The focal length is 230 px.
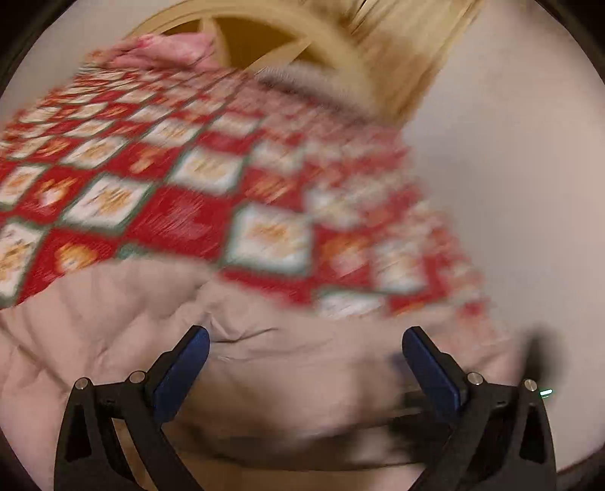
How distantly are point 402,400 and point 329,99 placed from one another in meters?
1.147

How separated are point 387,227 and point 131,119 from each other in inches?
20.23

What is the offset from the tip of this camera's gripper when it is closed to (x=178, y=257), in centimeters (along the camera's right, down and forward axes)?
(-10.6, -3.7, 4.5)

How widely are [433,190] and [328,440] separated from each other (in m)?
1.869

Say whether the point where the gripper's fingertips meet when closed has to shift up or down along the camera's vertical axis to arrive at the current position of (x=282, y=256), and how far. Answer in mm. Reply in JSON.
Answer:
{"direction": "up", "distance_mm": 38}

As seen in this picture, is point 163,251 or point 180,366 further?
point 163,251

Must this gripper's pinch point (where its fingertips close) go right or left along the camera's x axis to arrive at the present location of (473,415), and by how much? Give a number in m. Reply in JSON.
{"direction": "right", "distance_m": 0.050}

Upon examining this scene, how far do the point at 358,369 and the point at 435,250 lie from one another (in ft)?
1.267

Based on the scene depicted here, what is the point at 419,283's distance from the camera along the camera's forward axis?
331 millimetres

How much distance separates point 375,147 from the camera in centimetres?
88.4

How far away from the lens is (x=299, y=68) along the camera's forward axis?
829mm

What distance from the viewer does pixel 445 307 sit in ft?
1.078

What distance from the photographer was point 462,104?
1.155 m

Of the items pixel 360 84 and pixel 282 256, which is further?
pixel 360 84

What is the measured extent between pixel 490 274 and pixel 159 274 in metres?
1.449

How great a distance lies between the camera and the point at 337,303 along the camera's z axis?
231 millimetres

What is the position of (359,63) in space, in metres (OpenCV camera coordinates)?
(0.337, -1.198, 1.009)

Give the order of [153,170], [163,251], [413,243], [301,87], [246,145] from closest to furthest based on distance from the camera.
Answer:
[163,251], [153,170], [246,145], [413,243], [301,87]

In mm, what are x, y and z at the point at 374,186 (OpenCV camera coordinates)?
(165, -175, 516)

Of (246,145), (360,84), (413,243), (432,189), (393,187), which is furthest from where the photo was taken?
(432,189)

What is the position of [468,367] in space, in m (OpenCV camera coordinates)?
(0.188, 0.124, 0.197)

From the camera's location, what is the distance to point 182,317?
0.125m

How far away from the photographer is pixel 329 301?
0.229 meters

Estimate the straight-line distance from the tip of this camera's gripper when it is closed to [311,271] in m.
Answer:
0.112

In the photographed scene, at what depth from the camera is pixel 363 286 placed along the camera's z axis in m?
0.266

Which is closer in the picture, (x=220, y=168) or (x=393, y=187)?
(x=220, y=168)

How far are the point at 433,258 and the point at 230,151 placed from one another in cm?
41.7
